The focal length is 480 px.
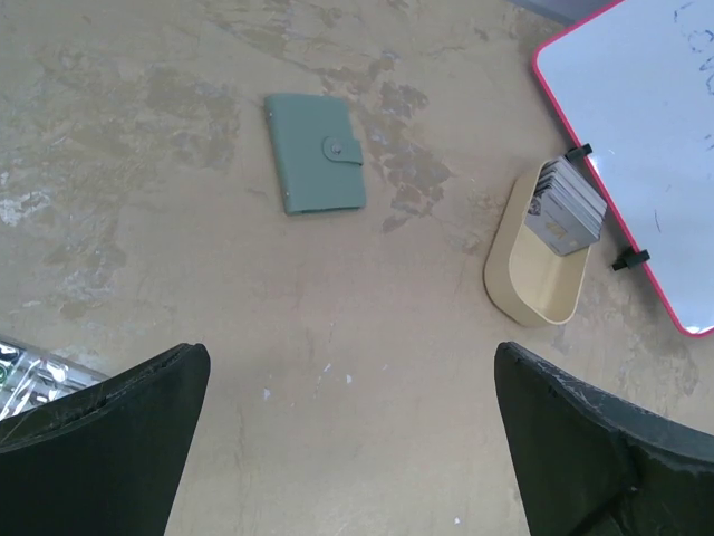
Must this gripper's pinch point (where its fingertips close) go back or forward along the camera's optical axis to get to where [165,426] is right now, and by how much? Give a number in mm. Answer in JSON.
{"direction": "back", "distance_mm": 30}

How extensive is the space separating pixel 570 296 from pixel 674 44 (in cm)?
35.0

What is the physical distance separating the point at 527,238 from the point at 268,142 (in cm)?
30.5

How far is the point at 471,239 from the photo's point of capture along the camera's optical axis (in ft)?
1.649

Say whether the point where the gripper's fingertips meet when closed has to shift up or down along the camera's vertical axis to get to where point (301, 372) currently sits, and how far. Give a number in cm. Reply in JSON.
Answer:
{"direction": "down", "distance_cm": 5.7}

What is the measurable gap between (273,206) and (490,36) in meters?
0.387

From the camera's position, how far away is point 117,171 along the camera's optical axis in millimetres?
354

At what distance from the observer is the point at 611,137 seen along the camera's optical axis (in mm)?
588

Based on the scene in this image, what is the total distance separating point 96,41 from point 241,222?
17.1cm

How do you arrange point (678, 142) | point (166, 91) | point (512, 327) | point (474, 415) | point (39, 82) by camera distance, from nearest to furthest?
point (39, 82)
point (166, 91)
point (474, 415)
point (512, 327)
point (678, 142)

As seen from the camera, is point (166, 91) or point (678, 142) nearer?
point (166, 91)

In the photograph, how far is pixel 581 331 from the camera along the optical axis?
55.5 centimetres

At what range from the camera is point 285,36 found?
450 mm

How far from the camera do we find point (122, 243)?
34.4 centimetres

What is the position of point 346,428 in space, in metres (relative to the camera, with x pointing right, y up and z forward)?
(-0.008, -0.131, 0.391)

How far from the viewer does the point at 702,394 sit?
64.5 cm

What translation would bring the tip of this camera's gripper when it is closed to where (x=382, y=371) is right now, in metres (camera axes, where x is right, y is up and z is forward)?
(0.025, -0.064, 0.271)

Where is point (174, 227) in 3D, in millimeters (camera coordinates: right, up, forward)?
(-136, 30, 364)

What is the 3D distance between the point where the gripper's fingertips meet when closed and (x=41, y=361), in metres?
0.244

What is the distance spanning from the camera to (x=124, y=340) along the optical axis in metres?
0.331

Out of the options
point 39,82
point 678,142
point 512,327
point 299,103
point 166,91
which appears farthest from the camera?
point 678,142

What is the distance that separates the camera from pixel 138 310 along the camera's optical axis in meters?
0.339

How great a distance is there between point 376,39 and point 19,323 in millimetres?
411

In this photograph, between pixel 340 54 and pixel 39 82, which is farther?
pixel 340 54

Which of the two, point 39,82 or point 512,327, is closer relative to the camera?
point 39,82

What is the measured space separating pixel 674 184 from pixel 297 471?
55.1 cm

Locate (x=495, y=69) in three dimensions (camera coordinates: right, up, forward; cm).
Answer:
(17.2, 24.4, 58.6)
